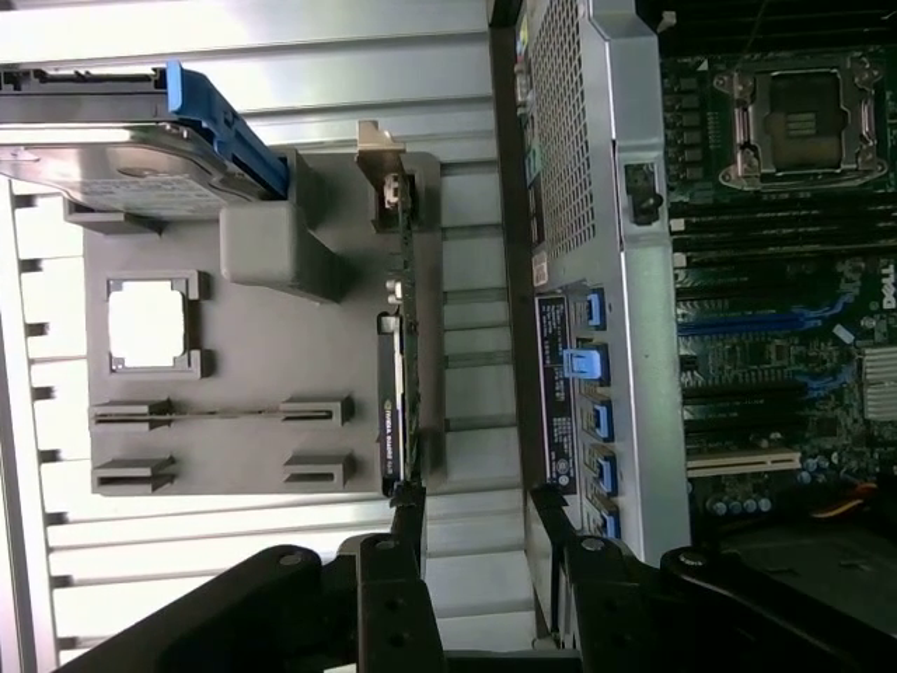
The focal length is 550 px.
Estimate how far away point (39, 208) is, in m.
0.341
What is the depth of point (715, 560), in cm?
10.2
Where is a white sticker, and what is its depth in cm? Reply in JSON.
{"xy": [170, 196], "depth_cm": 26.8}
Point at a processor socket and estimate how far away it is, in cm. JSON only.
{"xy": [802, 112], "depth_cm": 32.2}
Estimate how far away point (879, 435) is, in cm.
33.2
